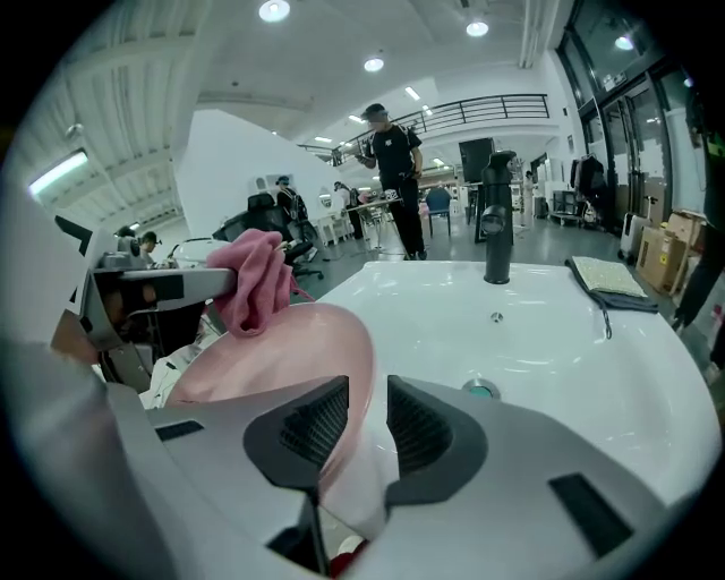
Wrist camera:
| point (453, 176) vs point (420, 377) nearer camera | point (420, 377) |
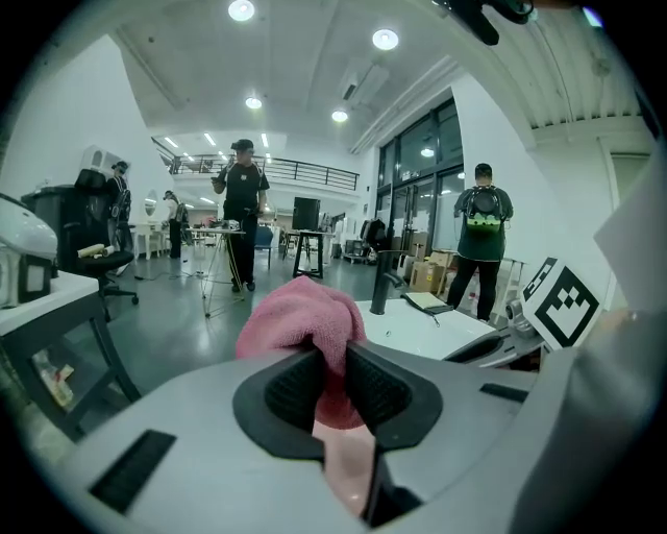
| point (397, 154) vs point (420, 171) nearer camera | point (420, 171) |
